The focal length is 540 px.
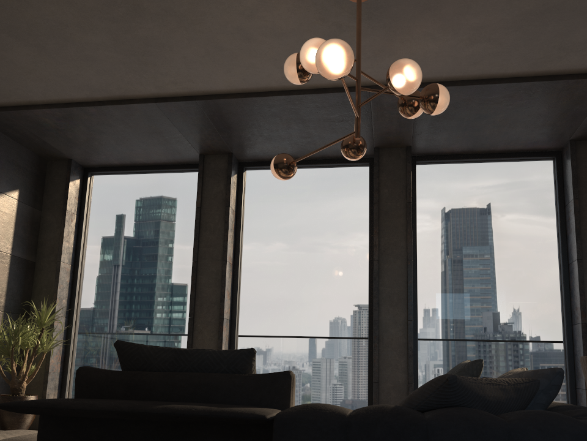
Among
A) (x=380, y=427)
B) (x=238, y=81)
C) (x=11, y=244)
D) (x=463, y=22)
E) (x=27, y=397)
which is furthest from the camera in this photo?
(x=11, y=244)

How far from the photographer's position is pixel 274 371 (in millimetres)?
5565

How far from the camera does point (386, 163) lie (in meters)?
5.69

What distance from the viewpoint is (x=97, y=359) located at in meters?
5.94

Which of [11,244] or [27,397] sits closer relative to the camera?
[27,397]

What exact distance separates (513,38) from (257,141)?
264cm

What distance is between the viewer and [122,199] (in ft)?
21.1

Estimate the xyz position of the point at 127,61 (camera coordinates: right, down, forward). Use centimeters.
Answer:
(-131, -125, 443)

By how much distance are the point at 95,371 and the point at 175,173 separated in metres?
4.71

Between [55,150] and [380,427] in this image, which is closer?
[380,427]

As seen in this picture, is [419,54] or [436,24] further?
[419,54]

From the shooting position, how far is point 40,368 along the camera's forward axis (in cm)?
574

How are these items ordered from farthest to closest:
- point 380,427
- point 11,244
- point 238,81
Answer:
1. point 11,244
2. point 238,81
3. point 380,427

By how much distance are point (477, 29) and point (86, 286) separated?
4.81 meters

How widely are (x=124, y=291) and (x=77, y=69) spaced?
8.35ft

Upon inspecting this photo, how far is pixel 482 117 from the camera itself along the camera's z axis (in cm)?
501

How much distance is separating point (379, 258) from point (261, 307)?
138cm

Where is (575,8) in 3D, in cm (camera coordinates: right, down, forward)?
(183, -137, 364)

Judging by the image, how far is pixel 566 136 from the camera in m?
5.32

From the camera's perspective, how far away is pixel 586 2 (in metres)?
3.58

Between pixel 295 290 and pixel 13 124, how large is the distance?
3.27 meters

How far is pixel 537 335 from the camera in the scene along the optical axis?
5.22 metres

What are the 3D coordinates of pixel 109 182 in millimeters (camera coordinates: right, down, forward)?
(-2180, -439, 6510)
